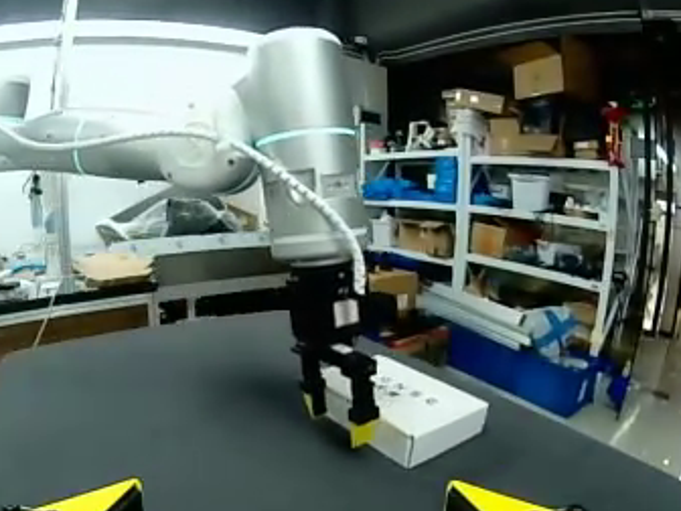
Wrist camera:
Of point (274, 418) and point (617, 189), the one with the larger depth is point (617, 189).
The box at pixel (432, 412) is at a depth of 0.5 m.
In this photo, of point (351, 459) and point (148, 238), the one closer to the camera is point (351, 459).
